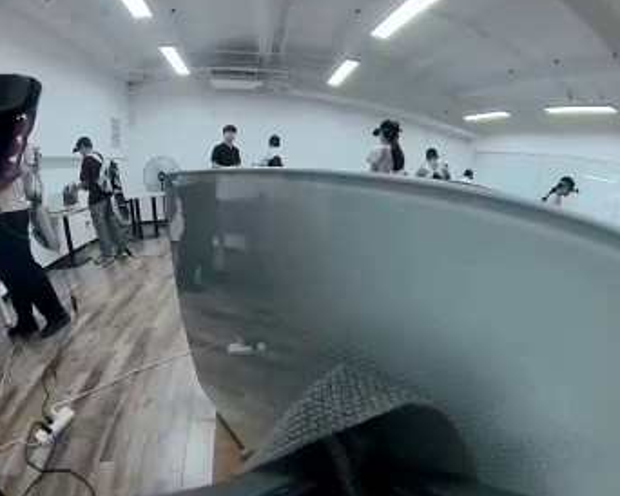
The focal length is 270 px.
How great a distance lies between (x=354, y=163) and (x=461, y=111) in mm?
2785

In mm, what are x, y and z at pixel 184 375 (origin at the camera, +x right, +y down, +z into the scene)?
(-752, 690, 1424)

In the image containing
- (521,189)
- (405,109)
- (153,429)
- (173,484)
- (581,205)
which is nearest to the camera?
(173,484)

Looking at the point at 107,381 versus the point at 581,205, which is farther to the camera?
the point at 581,205

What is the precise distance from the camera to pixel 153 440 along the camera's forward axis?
97.8 cm

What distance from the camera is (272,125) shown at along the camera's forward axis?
5791 millimetres

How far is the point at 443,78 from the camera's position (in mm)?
5143

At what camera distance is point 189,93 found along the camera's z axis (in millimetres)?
5497

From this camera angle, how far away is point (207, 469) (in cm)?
86.4

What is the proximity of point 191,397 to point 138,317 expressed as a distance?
1.133 m

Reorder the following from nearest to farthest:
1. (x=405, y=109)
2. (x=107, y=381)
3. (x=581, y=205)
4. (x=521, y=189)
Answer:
1. (x=107, y=381)
2. (x=581, y=205)
3. (x=521, y=189)
4. (x=405, y=109)

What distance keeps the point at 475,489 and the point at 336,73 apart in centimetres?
533.0

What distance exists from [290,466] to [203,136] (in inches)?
255.03

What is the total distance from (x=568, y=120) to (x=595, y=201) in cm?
166.9

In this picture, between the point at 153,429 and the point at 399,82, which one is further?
the point at 399,82

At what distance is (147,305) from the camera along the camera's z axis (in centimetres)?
229.5

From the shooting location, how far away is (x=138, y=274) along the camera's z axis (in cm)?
305.1

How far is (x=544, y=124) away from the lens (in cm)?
429.6

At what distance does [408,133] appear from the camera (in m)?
5.868

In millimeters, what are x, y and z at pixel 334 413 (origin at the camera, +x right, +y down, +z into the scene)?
(6, 51, 74)

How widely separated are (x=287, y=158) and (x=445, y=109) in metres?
3.609

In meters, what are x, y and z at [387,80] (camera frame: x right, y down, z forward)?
(1.465, -3.595, 5.505)
